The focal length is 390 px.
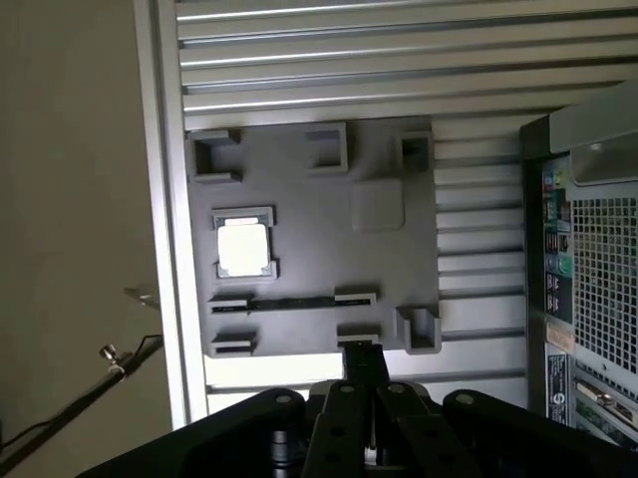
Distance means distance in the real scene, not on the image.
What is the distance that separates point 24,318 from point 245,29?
4.087 ft

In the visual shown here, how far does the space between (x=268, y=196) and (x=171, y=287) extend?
12.0cm

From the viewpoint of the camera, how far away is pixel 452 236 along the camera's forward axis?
34.8 centimetres

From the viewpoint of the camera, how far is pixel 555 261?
310 mm

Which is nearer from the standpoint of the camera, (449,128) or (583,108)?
(583,108)

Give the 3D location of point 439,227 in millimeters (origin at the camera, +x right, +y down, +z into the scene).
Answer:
(107, -14, 347)

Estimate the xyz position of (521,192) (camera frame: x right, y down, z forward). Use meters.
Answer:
(0.178, -0.044, 0.341)

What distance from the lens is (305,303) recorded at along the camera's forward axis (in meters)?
0.333

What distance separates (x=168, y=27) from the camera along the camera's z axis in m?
0.334

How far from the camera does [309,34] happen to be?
13.19 inches

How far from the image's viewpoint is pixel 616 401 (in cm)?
25.5

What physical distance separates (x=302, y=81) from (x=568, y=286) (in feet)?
0.889

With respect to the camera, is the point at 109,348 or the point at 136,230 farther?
the point at 136,230

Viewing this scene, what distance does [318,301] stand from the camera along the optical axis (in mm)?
333

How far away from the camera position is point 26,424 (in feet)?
3.934

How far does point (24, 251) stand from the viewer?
1157mm

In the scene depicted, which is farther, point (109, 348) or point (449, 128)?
point (109, 348)

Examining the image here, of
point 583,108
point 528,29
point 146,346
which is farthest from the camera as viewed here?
point 146,346

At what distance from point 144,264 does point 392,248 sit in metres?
0.993

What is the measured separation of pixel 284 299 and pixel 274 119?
157 millimetres

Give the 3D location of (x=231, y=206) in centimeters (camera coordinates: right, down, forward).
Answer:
(-7.5, -3.2, 33.9)

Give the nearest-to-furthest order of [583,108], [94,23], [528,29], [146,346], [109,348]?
1. [583,108]
2. [528,29]
3. [109,348]
4. [146,346]
5. [94,23]

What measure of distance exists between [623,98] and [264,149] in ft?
0.809
